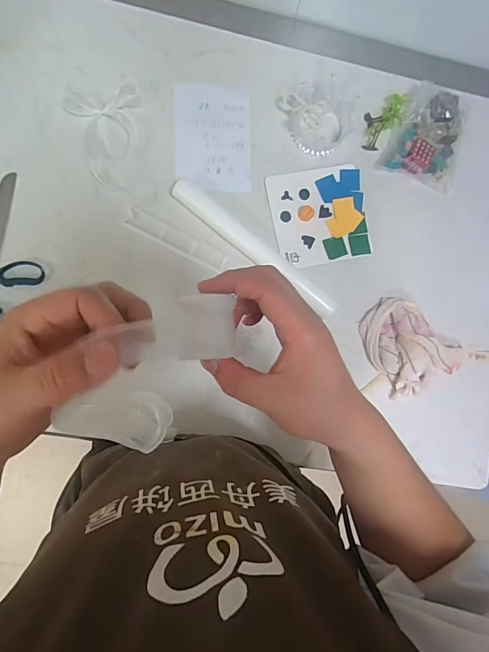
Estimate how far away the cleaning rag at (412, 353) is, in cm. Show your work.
Edge pixels: (380, 298), (429, 381)
Physical span ≈ 16.3 cm
Apparent span = √((429 - 380)² + (381 - 298)²) = 96 px
Focal length ≈ 380 px
Depth = focal length × physical span / apparent span = 380 × 16.3 / 96 = 64.5 cm
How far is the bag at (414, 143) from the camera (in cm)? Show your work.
Edge pixels: (446, 89), (413, 178)
Physical span ≈ 16.8 cm
Apparent span = √((446 - 413)² + (178 - 89)²) = 95 px
Depth = focal length × physical span / apparent span = 380 × 16.8 / 95 = 67.2 cm
